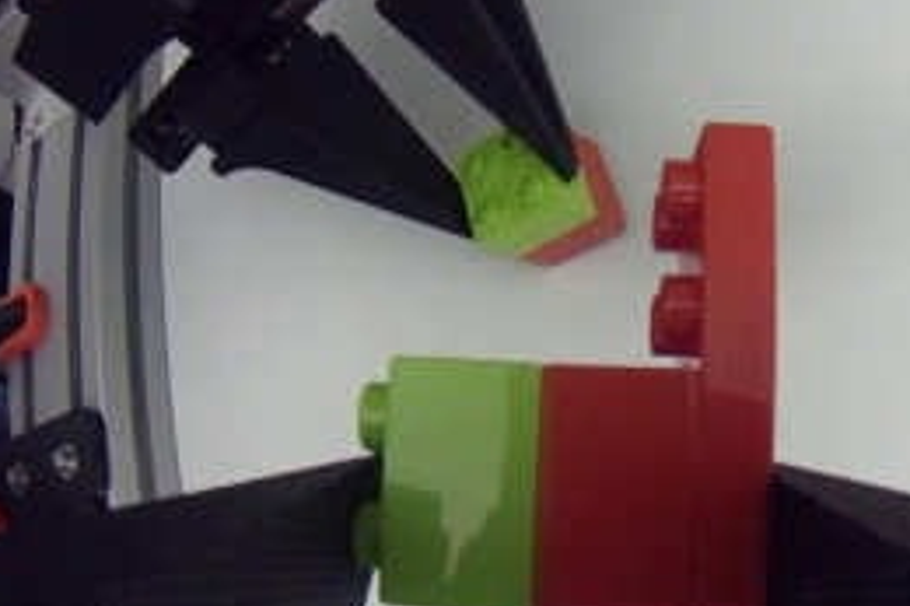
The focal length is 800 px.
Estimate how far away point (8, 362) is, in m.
0.31
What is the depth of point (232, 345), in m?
0.30
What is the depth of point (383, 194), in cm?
21.9
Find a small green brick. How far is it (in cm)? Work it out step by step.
Pixel: (523, 204)
Edge pixels: (493, 139), (547, 241)
Size in pixels = sqrt((547 - 493)^2 + (241 - 139)^2) = 115 px
Real size ≈ 3.4 cm
Distance from the camera = focal length * real size / size in pixels = 800 * 3.4 / 115 = 23.7 cm
